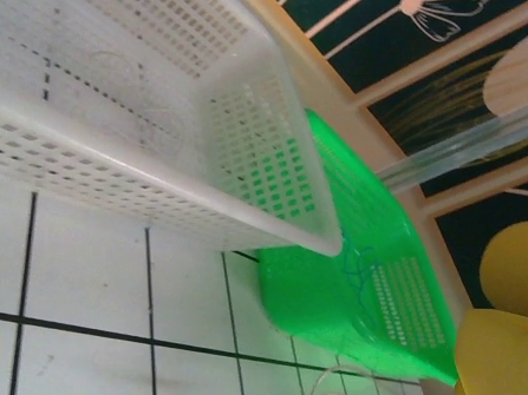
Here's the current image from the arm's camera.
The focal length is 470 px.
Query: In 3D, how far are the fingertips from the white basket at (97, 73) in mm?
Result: 342 mm.
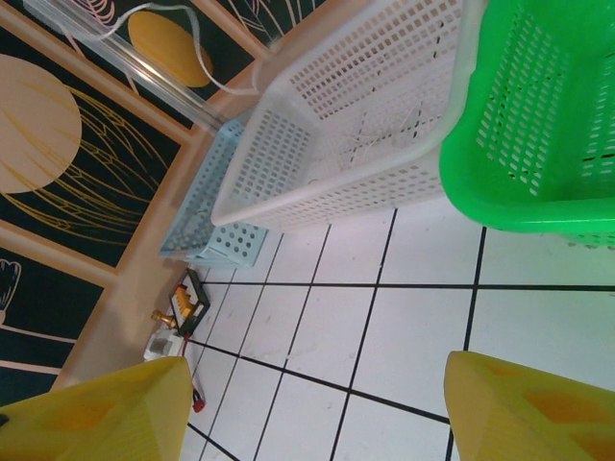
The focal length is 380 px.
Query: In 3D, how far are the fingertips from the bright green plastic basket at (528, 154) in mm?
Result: 259 mm.
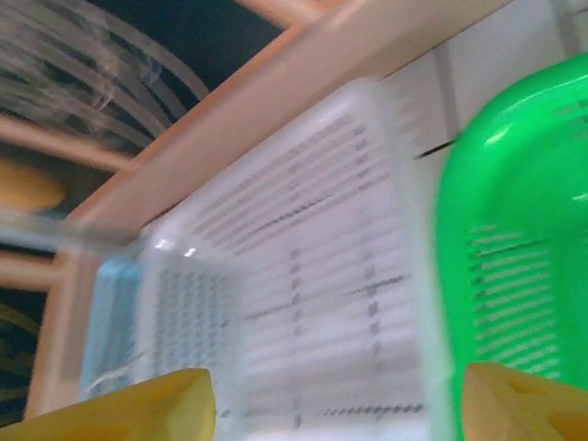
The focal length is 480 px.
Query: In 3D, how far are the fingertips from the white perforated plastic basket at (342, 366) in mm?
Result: 339 mm.
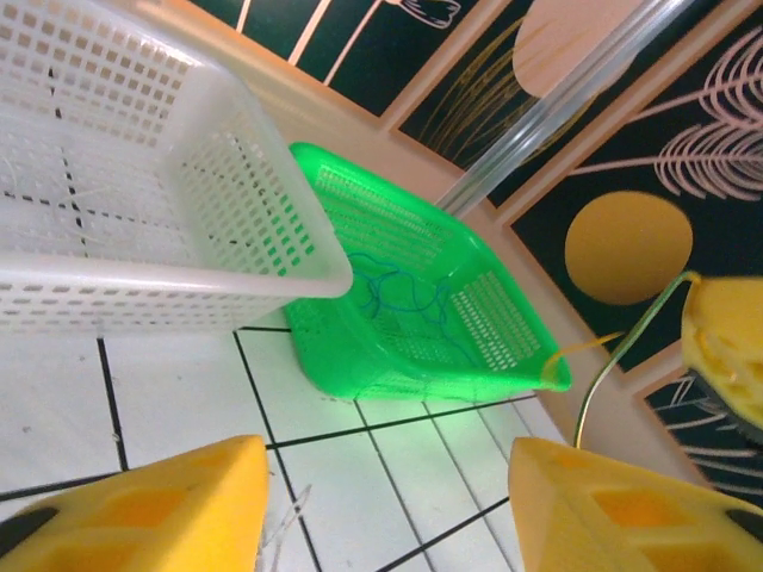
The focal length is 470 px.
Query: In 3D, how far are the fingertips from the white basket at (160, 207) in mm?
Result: 368 mm.
